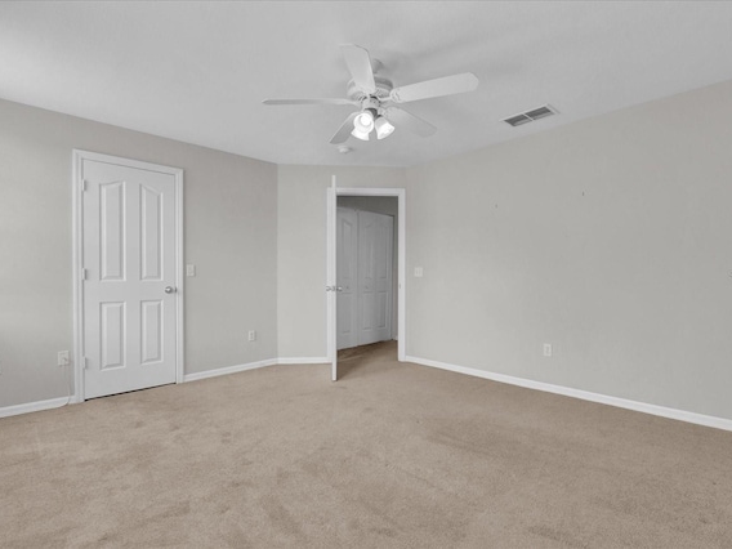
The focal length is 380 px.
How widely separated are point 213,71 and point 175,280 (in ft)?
7.03

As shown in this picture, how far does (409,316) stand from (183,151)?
3172 mm

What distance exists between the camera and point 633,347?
311 centimetres

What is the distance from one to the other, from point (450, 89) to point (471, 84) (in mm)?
130

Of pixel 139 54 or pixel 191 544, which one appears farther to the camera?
pixel 139 54

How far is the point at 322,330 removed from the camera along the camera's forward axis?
471 centimetres

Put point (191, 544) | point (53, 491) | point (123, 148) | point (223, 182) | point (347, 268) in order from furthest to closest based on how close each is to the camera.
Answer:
point (347, 268) → point (223, 182) → point (123, 148) → point (53, 491) → point (191, 544)

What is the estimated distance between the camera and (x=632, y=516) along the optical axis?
1737mm

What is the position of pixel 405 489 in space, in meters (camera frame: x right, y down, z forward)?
(0.20, 1.10, 1.94)

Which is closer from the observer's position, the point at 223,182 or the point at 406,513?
the point at 406,513

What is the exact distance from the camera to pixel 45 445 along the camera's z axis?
2434mm

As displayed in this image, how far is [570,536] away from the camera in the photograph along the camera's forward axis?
1.60 m

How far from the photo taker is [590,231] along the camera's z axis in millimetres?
3362

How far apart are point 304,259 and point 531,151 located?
9.13ft

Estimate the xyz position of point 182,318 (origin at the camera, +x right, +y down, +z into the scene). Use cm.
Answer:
(-189, 46, 388)

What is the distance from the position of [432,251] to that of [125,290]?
3266mm

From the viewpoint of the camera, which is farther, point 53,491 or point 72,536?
point 53,491

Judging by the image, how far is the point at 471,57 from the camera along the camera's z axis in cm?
237

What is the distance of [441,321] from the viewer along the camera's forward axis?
4.50m

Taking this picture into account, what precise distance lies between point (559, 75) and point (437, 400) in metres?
2.68

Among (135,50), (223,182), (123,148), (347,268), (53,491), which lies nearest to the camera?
(53,491)

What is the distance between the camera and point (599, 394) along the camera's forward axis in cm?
329

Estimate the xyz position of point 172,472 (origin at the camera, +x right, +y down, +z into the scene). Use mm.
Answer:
(-1080, 1101, 2098)
